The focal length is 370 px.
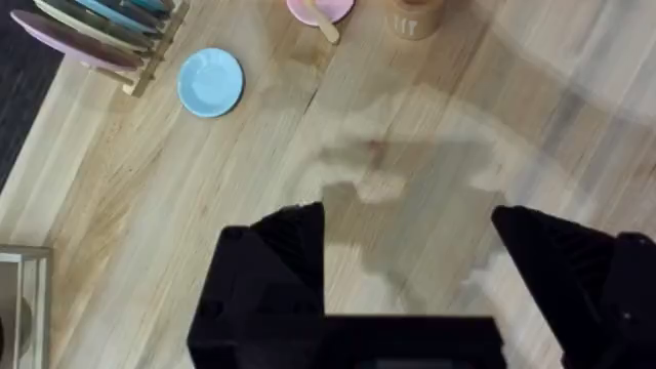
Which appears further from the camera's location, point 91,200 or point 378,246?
point 91,200

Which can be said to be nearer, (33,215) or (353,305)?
(353,305)

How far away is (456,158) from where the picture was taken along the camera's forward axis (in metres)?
0.389

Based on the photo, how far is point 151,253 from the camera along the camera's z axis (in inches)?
17.42

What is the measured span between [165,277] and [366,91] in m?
0.315

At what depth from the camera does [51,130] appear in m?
0.469

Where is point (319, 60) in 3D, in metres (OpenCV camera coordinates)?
(-0.006, -0.142, 0.415)

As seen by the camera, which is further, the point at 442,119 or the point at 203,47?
the point at 203,47

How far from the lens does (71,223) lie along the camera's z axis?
1.513ft

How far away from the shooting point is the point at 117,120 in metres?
0.455

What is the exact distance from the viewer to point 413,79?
39.8cm

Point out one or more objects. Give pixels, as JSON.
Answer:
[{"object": "plate", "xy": [320, 11]}]

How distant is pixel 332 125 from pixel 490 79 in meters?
0.170

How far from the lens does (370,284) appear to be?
1.310ft

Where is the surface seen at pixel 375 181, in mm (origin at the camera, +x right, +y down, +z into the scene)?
(55, -7, 402)

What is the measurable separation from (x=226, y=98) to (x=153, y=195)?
0.144 metres

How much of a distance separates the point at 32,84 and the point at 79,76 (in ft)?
4.344

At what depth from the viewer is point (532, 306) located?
37.3 centimetres
